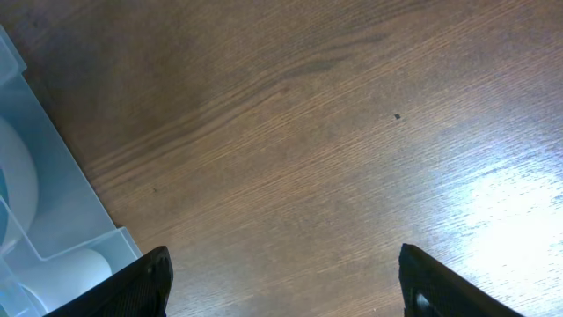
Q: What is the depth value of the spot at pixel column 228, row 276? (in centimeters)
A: The spot at pixel column 228, row 276 sits about 31.2 cm away.
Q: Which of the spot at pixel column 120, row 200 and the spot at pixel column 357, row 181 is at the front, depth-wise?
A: The spot at pixel column 357, row 181.
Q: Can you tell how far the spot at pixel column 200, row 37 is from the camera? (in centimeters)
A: About 28.0 cm from the camera.
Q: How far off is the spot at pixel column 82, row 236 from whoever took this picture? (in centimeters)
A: Somewhere near 33.4 cm.
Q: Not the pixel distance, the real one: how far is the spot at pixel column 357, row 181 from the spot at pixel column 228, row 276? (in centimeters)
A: Around 17.4 cm, point to point.
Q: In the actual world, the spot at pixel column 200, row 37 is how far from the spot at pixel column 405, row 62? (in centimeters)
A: Looks like 19.6 cm.
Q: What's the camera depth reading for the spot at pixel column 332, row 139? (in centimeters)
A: It's roughly 27.4 cm from the lens.
